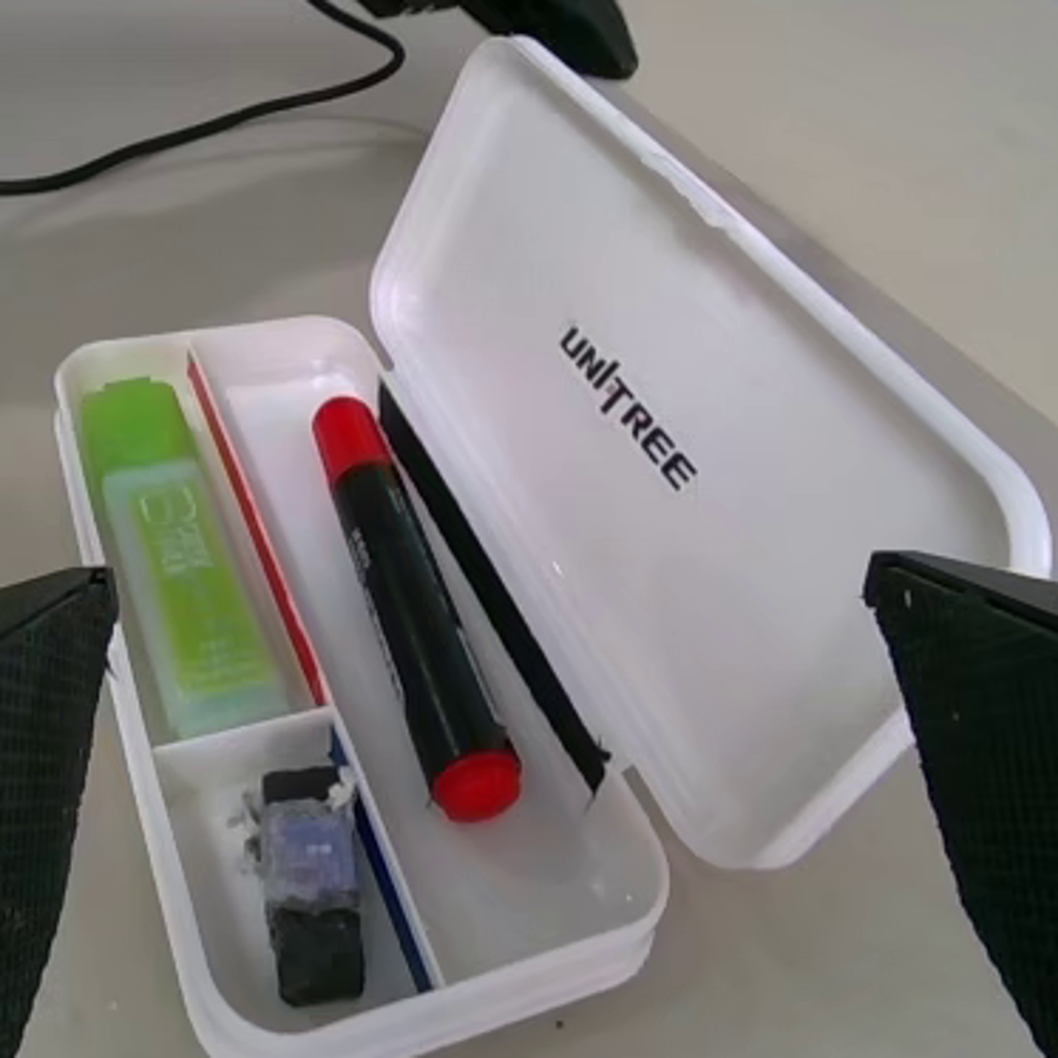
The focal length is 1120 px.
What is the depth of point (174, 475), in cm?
27.8
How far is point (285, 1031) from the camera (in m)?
0.190
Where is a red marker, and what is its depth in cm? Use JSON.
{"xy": [458, 736], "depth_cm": 21.6}
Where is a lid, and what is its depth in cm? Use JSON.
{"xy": [679, 443], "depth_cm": 22.0}
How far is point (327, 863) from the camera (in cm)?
20.7
